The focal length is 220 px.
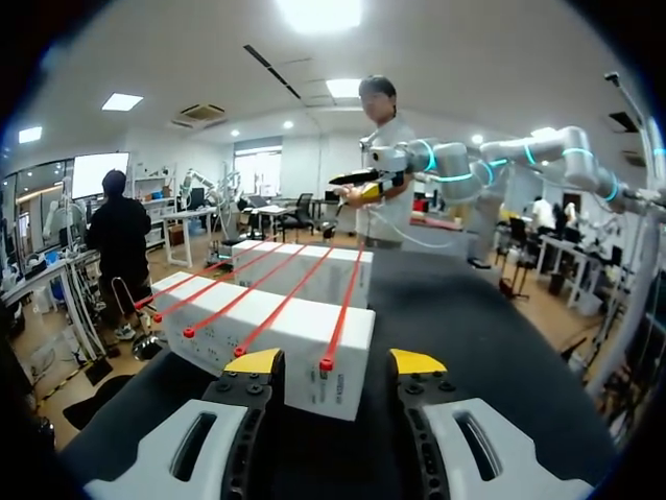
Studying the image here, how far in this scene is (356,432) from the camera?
0.17 metres

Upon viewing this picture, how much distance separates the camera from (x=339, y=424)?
0.583 ft

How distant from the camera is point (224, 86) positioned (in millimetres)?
2221

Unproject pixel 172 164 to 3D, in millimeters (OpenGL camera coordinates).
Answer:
(-3545, 1920, -3679)

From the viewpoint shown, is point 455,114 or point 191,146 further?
point 191,146

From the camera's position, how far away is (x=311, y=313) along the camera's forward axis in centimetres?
20.0

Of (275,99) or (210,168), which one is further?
(210,168)

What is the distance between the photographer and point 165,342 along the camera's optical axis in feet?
3.72

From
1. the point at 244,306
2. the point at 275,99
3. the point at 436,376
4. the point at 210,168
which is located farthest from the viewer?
the point at 210,168

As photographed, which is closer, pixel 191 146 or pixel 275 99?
pixel 275 99

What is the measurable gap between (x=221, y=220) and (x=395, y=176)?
8.853 feet

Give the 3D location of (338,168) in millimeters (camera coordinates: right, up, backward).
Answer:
(127, 1896, -4911)

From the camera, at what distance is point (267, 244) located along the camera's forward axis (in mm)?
448

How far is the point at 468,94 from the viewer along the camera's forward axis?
7.042 ft

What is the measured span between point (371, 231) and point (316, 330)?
95.5 centimetres

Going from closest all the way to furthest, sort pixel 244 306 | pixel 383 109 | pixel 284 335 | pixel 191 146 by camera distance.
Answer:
pixel 284 335 → pixel 244 306 → pixel 383 109 → pixel 191 146

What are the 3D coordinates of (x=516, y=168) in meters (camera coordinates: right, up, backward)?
(4.401, 2.026, -3.705)

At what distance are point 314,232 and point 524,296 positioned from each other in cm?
413.9

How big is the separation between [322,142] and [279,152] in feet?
3.68

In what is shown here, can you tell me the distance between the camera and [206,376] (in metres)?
0.22

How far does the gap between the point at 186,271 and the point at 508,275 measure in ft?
15.57

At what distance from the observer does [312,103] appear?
3305mm

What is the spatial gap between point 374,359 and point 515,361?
246 mm
